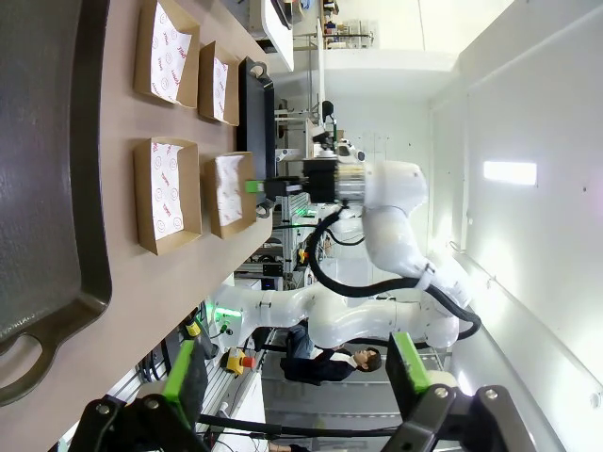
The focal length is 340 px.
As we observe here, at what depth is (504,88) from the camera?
2782 mm

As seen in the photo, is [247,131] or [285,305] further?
[285,305]

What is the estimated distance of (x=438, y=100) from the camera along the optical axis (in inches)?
173.50

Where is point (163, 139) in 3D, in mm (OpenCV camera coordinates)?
(-188, -123, 428)

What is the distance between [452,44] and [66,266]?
485.5cm

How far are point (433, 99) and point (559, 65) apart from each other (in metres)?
2.716

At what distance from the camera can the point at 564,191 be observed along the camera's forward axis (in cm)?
198.3

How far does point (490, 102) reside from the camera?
3.099 m

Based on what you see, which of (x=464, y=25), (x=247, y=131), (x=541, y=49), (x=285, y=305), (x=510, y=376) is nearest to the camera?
(x=247, y=131)

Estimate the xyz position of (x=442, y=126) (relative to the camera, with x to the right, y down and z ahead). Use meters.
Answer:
(2.033, -1.499, 4.485)

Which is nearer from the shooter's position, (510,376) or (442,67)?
(510,376)

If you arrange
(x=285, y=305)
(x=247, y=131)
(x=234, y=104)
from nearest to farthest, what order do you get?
1. (x=234, y=104)
2. (x=247, y=131)
3. (x=285, y=305)

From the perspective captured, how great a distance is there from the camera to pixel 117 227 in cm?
34.9

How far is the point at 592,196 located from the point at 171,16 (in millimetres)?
2463

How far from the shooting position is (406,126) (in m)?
4.636

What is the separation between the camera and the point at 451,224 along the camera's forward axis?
433.7 centimetres

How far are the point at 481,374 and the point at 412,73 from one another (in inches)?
147.60

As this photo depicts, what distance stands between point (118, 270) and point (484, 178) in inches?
149.10

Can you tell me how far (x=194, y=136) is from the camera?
1.758 feet

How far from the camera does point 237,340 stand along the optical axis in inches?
39.81

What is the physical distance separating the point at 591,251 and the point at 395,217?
80.06 inches

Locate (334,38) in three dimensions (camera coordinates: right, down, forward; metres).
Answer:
(0.448, -2.584, 4.067)

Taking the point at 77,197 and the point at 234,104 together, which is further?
the point at 234,104
